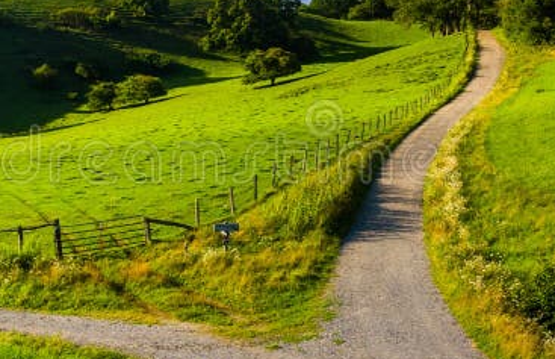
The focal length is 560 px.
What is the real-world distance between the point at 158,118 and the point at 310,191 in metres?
42.9

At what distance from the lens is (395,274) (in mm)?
22448

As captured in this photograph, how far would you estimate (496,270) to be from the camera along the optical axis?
68.6 feet

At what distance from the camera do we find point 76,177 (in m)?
41.1

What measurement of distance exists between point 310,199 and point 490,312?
1166 cm

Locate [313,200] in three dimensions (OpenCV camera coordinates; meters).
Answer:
(1.70, 1.00, 28.31)

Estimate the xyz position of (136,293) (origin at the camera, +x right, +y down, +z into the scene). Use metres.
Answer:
(-5.47, 4.33, 21.54)

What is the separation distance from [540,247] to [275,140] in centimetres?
2777

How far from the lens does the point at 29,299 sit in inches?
838

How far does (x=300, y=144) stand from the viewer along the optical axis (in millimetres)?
44980

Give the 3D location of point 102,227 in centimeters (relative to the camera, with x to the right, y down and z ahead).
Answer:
(-895, 242, 2799)

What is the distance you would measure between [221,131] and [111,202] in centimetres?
2232

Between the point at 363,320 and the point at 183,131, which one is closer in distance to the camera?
the point at 363,320

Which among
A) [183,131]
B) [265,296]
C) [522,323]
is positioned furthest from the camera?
[183,131]

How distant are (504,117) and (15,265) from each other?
36236 millimetres

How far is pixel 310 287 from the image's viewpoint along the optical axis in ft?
70.9

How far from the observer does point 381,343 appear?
57.3ft

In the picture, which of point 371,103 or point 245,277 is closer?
point 245,277

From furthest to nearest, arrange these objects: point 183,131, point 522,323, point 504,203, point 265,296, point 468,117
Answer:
1. point 183,131
2. point 468,117
3. point 504,203
4. point 265,296
5. point 522,323

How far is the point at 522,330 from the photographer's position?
17099mm

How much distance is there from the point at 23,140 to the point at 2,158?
14880 millimetres

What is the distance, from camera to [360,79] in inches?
2967
